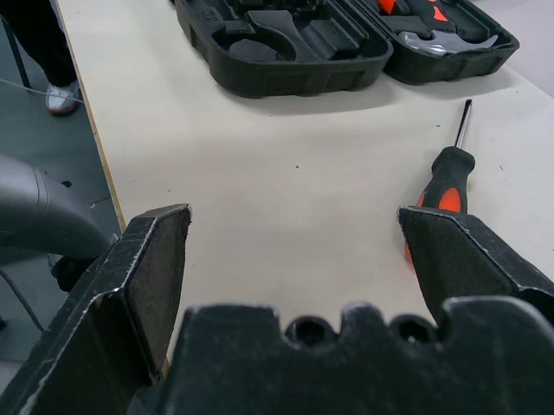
Question: Tell me the distance between the camera and pixel (516, 199). Report lengths in centimeters. Number only.
Answer: 22.1

Question: What's nearer the camera in this picture, pixel (521, 193) or pixel (267, 288)?
Answer: pixel (267, 288)

Question: How far is pixel (108, 113) from me, looking through this camera? Report lengths in centimeters. Number only.
Answer: 19.8

Question: Can you tell how far pixel (245, 37) is from the camera? Report lengths in centimeters. Number only.
Answer: 25.1

Question: I need to know if pixel (267, 213) is closer than 30 cm to the camera.
Answer: Yes.

Question: How far away from the viewer does pixel (362, 27) sit? Report lengths in centimeters. Number only.
Answer: 27.7

